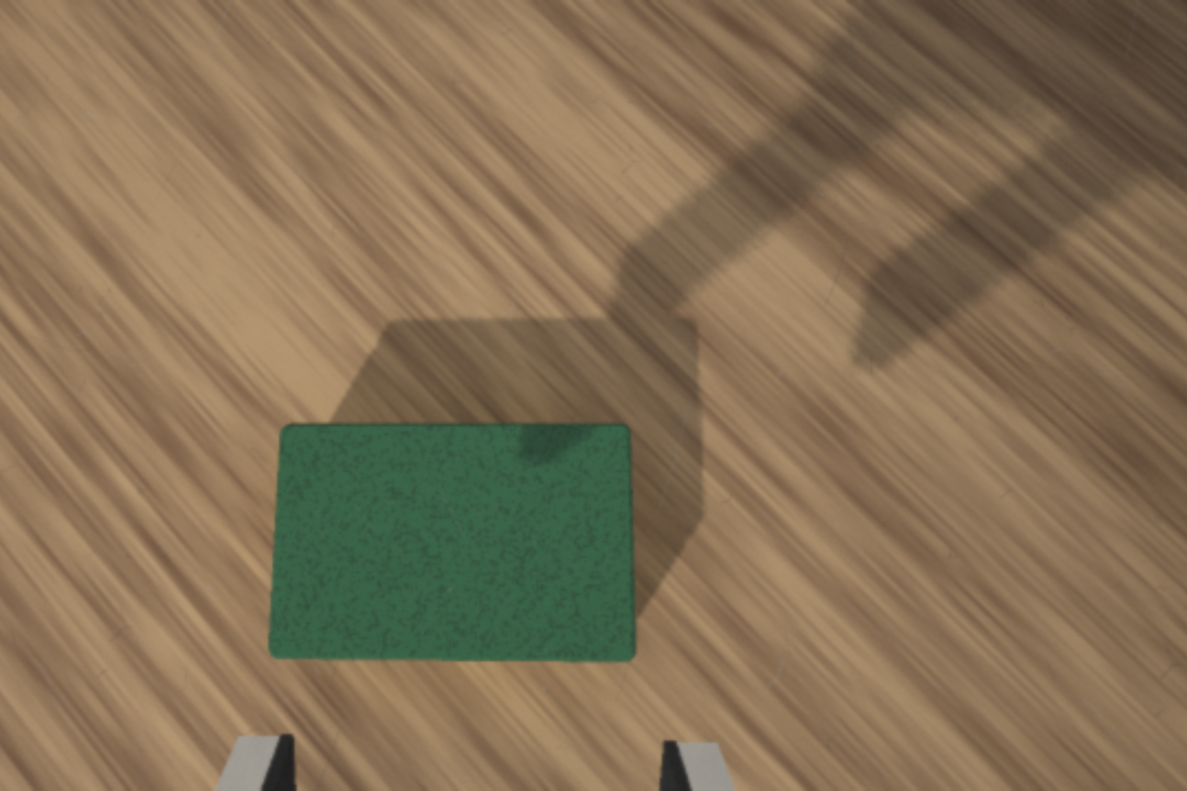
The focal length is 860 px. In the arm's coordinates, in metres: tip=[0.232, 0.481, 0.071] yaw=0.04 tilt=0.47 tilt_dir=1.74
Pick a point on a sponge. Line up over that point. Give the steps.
Sponge: at (453, 543)
Spot straight below the gripper: (503, 695)
Gap right in the picture ≈ -0.011 m
Gap up in the picture ≈ 0.039 m
Picture right, in the arm's axes = (cos(yaw), sin(yaw)) = (cos(0.04), sin(0.04)) = (0.999, 0.040)
Picture up, in the arm's axes = (-sin(yaw), cos(yaw)) = (-0.040, 0.999)
Move = gap right × picture right + gap up × picture up = -0.011 × (0.999, 0.040) + 0.039 × (-0.040, 0.999) = (-0.013, 0.039) m
New position = tip + move = (0.232, 0.481) + (-0.013, 0.039) = (0.219, 0.520) m
Distance to move = √((-0.013)² + 0.039²) = 0.041 m
Lined up already (within 0.02 m)? 0.041 ≥ 0.02, so no
